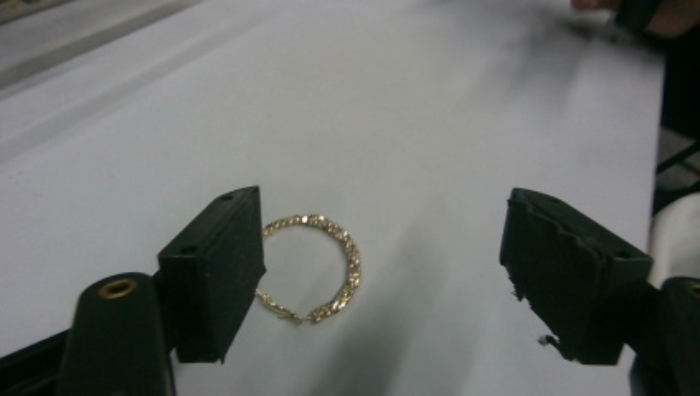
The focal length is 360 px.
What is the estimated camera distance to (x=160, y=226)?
13.8cm

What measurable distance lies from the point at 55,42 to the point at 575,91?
31.4 centimetres

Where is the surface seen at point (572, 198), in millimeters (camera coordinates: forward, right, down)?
(188, 117, 0)

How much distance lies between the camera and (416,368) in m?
0.127

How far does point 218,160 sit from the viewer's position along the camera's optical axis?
16.0cm

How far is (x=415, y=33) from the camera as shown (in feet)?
0.819

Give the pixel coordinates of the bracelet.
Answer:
(319, 264)

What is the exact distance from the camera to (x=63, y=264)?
0.407ft

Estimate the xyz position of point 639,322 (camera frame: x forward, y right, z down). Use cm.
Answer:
(6.9, 5.6, 2.4)

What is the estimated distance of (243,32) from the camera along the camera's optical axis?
0.216 metres

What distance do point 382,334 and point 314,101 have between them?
0.123 meters

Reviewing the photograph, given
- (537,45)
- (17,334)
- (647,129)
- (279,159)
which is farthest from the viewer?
(537,45)

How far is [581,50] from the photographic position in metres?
0.282

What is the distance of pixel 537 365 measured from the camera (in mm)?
135

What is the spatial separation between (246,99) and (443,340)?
146 mm

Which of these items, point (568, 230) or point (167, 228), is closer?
point (568, 230)

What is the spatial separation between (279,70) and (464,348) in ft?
0.551

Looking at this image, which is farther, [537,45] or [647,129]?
[537,45]
